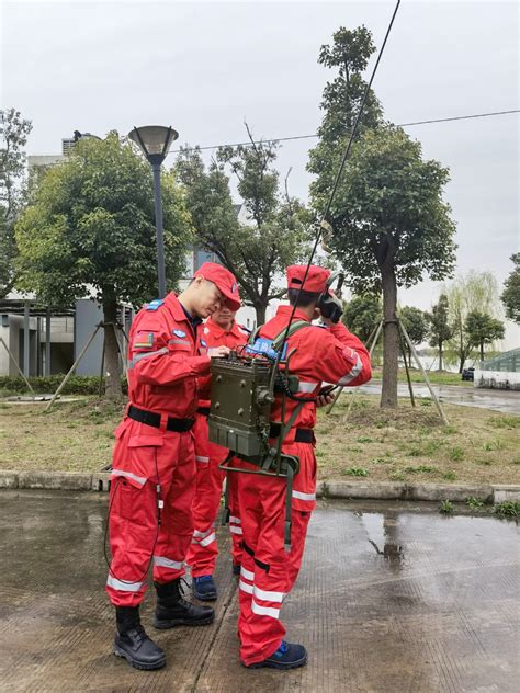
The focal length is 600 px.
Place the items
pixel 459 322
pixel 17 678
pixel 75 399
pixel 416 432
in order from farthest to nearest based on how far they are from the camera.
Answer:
1. pixel 459 322
2. pixel 75 399
3. pixel 416 432
4. pixel 17 678

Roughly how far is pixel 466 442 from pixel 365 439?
143 centimetres

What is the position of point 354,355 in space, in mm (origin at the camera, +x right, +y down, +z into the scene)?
(465, 46, 2943)

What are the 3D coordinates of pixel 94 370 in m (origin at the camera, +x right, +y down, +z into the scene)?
(-5.69, 0.81, 20.70)

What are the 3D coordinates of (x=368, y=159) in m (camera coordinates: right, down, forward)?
(1.81, -3.13, 10.04)

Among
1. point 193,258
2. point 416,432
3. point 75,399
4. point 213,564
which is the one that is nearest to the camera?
point 213,564

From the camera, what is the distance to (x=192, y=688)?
2.68m

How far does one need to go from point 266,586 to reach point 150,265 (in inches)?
352

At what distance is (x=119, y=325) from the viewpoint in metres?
12.5

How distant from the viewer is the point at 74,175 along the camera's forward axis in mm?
11195

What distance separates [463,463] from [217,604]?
450cm

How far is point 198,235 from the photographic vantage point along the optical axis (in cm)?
2327

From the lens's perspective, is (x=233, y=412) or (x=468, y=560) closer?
(x=233, y=412)

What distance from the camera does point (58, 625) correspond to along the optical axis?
330cm

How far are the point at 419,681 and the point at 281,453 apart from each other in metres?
1.21

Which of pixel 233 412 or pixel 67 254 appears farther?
pixel 67 254

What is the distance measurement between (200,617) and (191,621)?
0.17 feet

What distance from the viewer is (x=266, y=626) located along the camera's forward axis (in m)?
2.81

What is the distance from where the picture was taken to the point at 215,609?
355cm

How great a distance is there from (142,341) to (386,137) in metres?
8.64

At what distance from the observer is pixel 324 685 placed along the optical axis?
8.89ft

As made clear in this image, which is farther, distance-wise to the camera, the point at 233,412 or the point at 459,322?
the point at 459,322

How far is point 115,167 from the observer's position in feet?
36.1
